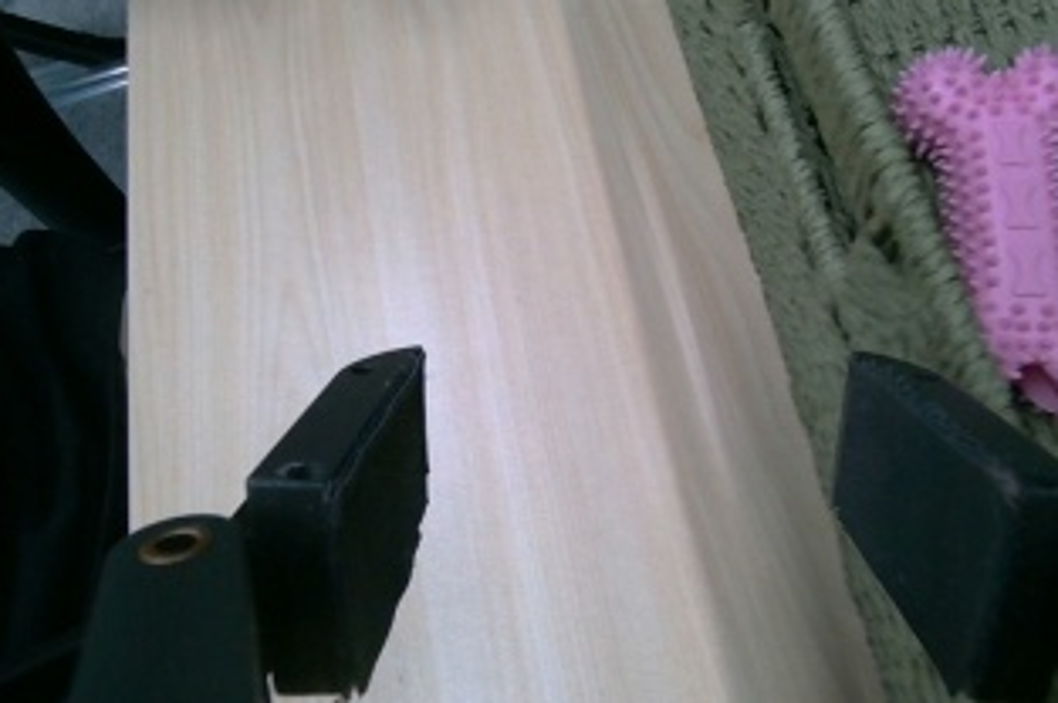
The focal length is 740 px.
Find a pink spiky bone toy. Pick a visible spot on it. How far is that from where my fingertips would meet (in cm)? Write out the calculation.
Where the fingertips would meet: pixel (618, 387), depth ≈ 11.2 cm
Pink spiky bone toy: pixel (992, 123), depth ≈ 21.9 cm
Ahead = object depth - fingertip depth = 21.9 - 11.2 = 10.7 cm
Right of the fingertips ≈ 12.1 cm
Down from the fingertips ≈ -7.3 cm
Straight-line distance = √(ahead² + right² + down²) = √(10.7² + 12.1² + (-7.3)²) = 17.7 cm
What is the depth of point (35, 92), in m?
0.492
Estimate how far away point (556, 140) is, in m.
0.285
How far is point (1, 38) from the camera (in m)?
0.458
